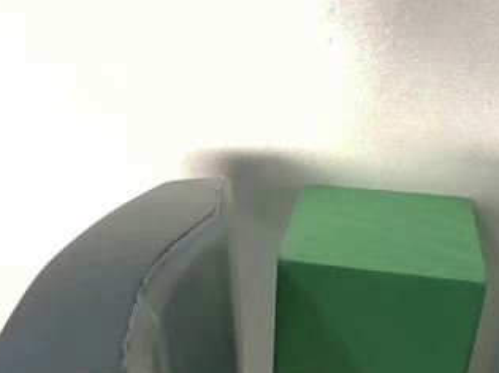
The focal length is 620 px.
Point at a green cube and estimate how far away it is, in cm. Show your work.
Position in the image: (379, 308)
Edges: (276, 298), (481, 318)
Size in the image = sqrt((481 - 276)^2 + (318 - 298)^2) = 206 px
True size: about 3.9 cm
Depth = focal length * true size / size in the image = 620 * 3.9 / 206 = 11.7 cm
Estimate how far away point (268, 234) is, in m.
0.164
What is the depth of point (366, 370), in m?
0.125
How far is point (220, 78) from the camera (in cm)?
14.8
